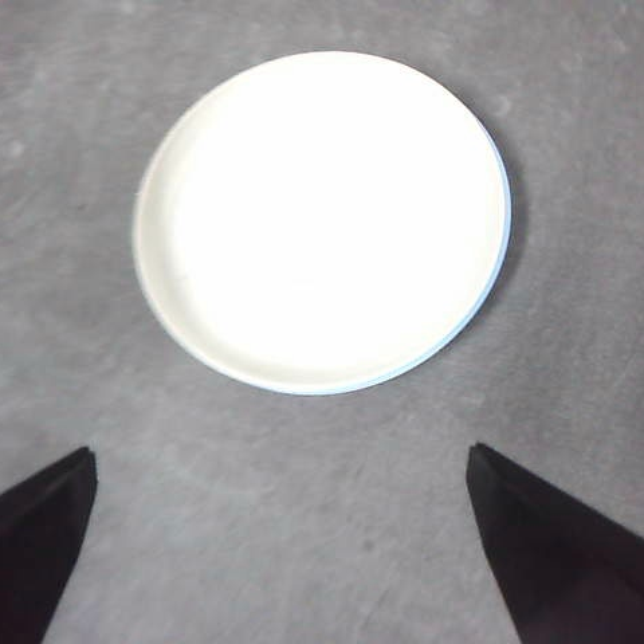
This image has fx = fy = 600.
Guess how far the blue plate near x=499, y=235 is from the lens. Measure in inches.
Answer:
12.4 inches
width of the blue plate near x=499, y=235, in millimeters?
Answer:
219 millimeters
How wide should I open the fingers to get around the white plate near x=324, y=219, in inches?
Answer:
8.2 inches
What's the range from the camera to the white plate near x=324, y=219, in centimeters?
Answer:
36.0 centimeters
